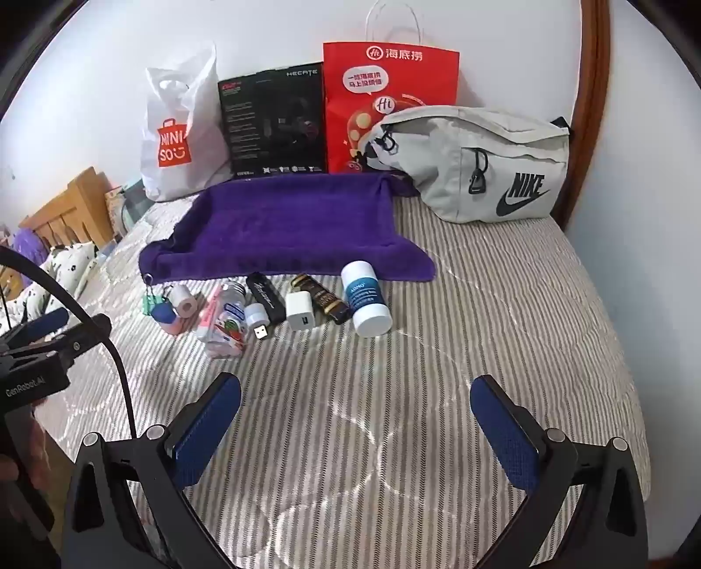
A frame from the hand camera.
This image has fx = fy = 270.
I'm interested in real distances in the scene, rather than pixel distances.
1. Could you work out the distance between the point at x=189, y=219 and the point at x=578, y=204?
~833 millimeters
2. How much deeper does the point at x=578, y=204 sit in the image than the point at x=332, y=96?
~99 millimeters
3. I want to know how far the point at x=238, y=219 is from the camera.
~401 millimeters
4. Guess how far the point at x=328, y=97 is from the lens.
~368 millimeters
